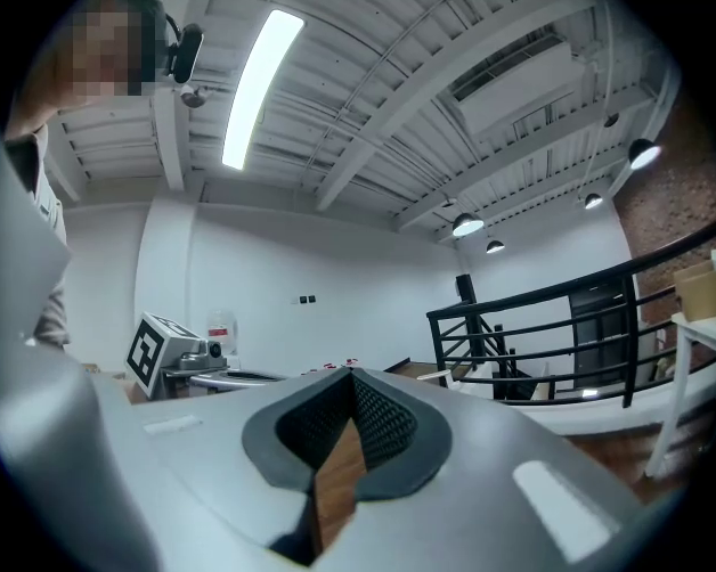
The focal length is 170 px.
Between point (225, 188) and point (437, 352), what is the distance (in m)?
3.071

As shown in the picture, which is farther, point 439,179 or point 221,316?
point 439,179

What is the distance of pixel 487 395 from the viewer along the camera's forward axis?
168.7 centimetres

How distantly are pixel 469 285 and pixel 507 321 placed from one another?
13.238 feet

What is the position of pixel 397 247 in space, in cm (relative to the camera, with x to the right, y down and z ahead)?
(82.3, -79.8, 349.6)

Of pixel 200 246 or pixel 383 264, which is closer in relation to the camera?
pixel 200 246

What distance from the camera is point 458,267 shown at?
535.4cm

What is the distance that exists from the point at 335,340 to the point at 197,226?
7.499ft

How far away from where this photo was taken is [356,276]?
273.4 centimetres

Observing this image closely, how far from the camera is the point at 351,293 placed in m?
2.627

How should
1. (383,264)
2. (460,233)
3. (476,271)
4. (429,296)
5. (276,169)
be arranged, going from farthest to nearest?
(476,271), (429,296), (383,264), (460,233), (276,169)

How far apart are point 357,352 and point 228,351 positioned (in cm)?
169.6

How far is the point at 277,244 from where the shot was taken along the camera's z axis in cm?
208.0

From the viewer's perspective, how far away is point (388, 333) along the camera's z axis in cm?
290.0

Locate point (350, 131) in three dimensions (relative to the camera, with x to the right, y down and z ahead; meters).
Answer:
(-0.060, -1.381, 1.222)

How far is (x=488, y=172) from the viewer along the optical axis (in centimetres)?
203.0

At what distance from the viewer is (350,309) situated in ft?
8.394

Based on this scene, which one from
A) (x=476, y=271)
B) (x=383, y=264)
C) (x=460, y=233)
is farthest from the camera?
(x=476, y=271)

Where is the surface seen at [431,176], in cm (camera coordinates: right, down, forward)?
(123.0, -182.1, 244.1)

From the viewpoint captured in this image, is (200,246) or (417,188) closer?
(200,246)

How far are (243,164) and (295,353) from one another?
206.2 centimetres

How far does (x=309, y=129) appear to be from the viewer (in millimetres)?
1419

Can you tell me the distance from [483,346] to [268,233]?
3181 millimetres
